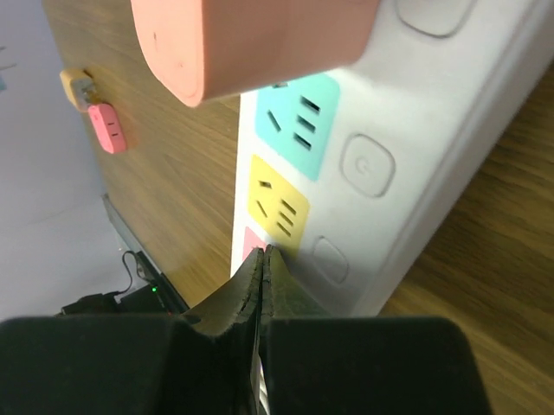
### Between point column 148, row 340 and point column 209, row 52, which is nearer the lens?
Point column 148, row 340 is closer to the camera.

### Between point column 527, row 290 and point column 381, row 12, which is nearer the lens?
Point column 381, row 12 is closer to the camera.

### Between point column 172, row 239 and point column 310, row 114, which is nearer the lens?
Point column 310, row 114 is closer to the camera.

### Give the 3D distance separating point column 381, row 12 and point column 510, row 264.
Looks like 3.5 inches.

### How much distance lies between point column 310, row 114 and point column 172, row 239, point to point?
My estimate is 12.6 inches.

